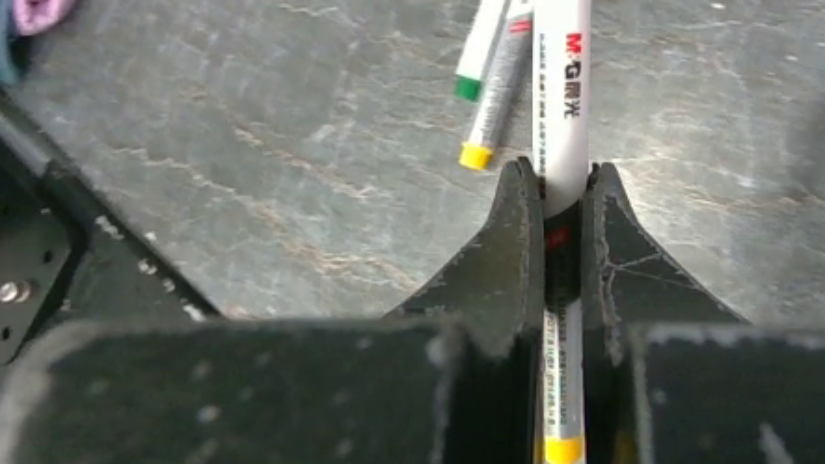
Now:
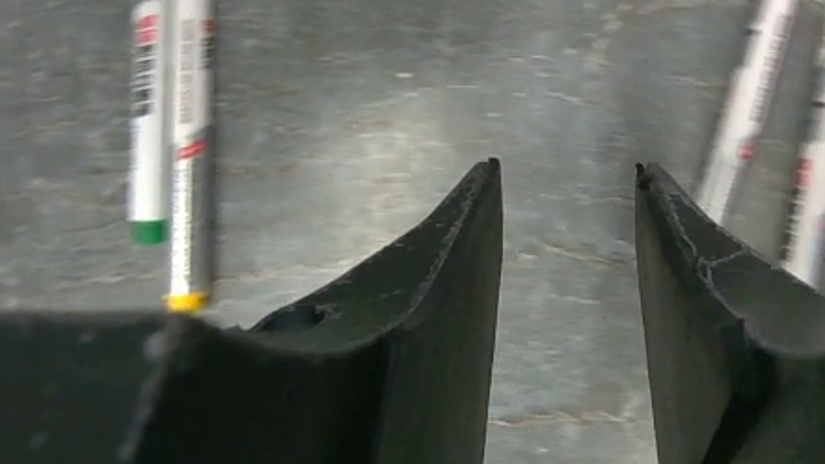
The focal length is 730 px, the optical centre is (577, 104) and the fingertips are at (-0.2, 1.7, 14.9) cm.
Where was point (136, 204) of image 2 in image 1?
[463, 63]
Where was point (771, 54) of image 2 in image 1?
out of view
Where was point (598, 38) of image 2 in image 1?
out of view
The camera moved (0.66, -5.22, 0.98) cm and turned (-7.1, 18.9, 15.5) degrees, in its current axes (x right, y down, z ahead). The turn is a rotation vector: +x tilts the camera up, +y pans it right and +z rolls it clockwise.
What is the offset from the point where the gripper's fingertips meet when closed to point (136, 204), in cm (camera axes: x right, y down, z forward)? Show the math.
In image 1: (463, 63)
Lens distortion: small
Corrected for the turn = (463, 63) rotated by (7.1, -18.9, -15.5) degrees = (171, 33)
Shift in y = 33 - 204 = -171 px
Pixels from centre = 33 - 104 = -71 px
Depth = (focal length · move down - pixels from centre · move ahead) / shift = (730 · (-5.22) - (-71) · 0.98) / (-171) = (-3810.6 - (-69.58)) / (-171) = -3741.02 / (-171) = 21.9 cm
Right of the camera ≈ -13.4 cm
Down from the camera ≈ 3.0 cm
Offset = (right, down, depth) - fingertips = (-13.4, 3.0, 21.9) - (-0.2, 1.7, 14.9) = (-13.2, 1.3, 7.0) cm
Between the fingers? no
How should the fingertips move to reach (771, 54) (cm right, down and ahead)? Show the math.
In image 1: out of view, so can't triangulate
Estimated depth ≈ 20.3 cm
Right of the camera = (x - centre x) · depth / focal length = (771 - 577) · 20.3 / 730 = 5.4 cm
Down from the camera = (y - centre y) · depth / focal length = (54 - 104) · 20.3 / 730 = -1.4 cm
Offset = (right, down, depth) - fingertips = (5.4, -1.4, 20.3) - (-0.2, 1.7, 14.9) = (5.6, -3.1, 5.4) cm
Between the fingers? no
